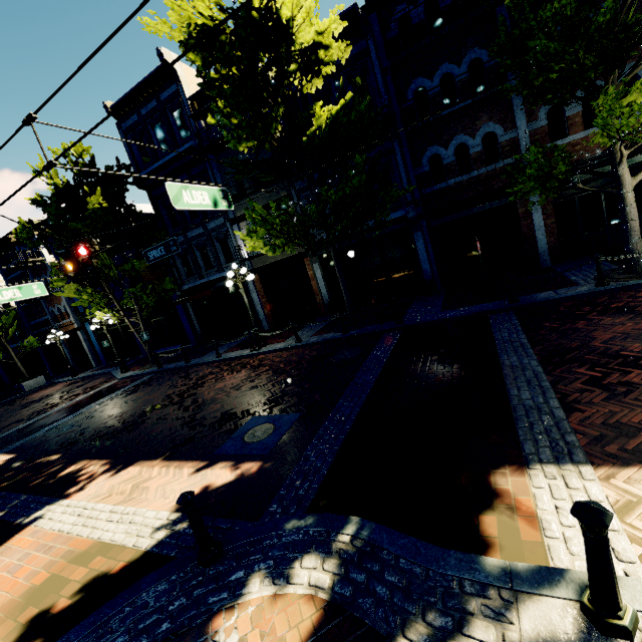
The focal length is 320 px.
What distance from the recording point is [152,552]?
4184mm

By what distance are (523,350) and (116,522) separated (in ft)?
25.8

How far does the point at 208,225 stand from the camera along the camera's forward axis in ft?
58.8

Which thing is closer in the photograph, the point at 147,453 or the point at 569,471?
the point at 569,471

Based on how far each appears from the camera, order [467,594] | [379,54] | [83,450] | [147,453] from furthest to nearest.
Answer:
[379,54], [83,450], [147,453], [467,594]

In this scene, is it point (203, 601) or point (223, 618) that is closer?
point (223, 618)

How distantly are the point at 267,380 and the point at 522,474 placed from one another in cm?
715

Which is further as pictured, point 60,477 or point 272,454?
point 60,477

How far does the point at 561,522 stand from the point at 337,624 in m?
2.21

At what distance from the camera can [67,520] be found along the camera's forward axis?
18.2 feet

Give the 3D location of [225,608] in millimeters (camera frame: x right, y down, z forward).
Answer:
(-940, 2821, 3150)

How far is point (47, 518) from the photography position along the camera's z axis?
5.80 meters

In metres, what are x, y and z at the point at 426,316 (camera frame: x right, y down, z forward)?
(3.49, -0.15, 10.59)

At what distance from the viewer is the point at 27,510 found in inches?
249

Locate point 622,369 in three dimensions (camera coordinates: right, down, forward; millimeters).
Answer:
(4626, 747, 4926)

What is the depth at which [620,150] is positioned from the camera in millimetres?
7383

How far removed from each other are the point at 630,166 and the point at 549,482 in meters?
12.9

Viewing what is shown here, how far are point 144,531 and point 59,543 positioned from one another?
1.60 meters

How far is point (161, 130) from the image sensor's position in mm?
17469

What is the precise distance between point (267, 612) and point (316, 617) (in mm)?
508

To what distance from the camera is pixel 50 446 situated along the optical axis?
979 cm

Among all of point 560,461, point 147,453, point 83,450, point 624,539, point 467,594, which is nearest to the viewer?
point 467,594

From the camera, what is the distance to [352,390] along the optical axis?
7.10m
